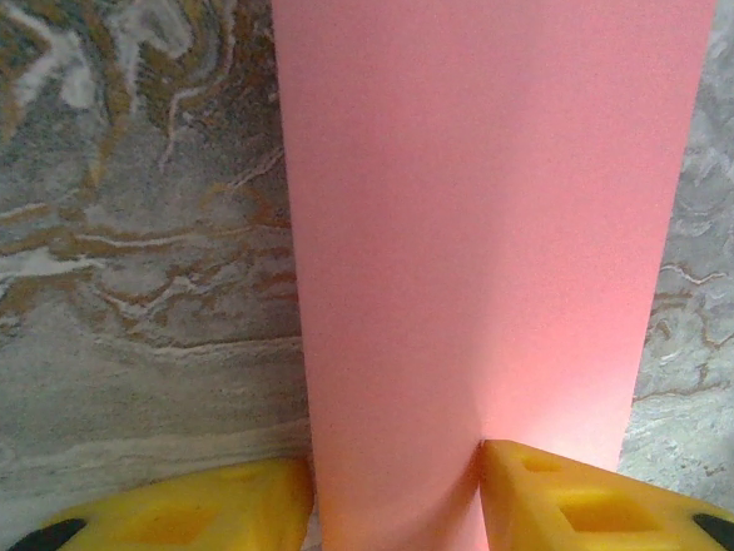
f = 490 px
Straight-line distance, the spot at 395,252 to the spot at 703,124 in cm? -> 8.1
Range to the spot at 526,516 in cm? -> 6.6
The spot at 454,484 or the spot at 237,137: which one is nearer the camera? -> spot at 237,137
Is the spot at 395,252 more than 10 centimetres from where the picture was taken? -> no
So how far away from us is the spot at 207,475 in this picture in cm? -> 7.7
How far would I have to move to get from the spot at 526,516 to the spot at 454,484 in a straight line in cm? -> 2.4
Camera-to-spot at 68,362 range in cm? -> 6.6
